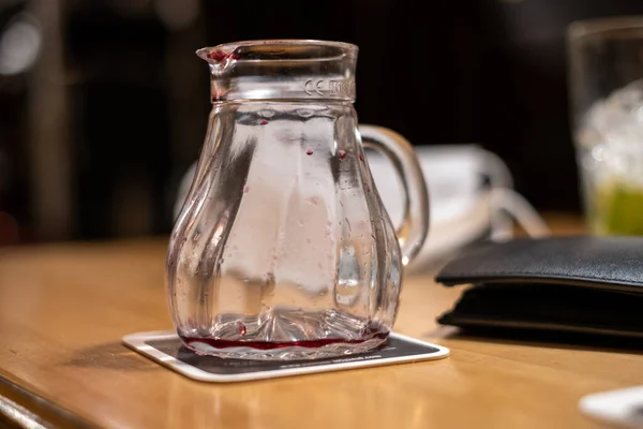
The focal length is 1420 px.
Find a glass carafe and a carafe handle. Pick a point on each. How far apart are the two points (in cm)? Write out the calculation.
Glass carafe: at (289, 211), depth ~ 52.2 cm
Carafe handle: at (409, 183), depth ~ 57.6 cm
Difference in the image plane ~ 4.9 cm
Depth difference = 57.6 - 52.2 = 5.4 cm
Distance = sqrt(difference in the image plane**2 + depth difference**2) = sqrt(4.9**2 + 5.4**2) = 7.3 cm
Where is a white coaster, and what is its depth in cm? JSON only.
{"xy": [268, 370], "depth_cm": 49.4}
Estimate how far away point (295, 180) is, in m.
0.526
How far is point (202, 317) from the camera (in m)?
0.522
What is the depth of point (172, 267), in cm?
53.6
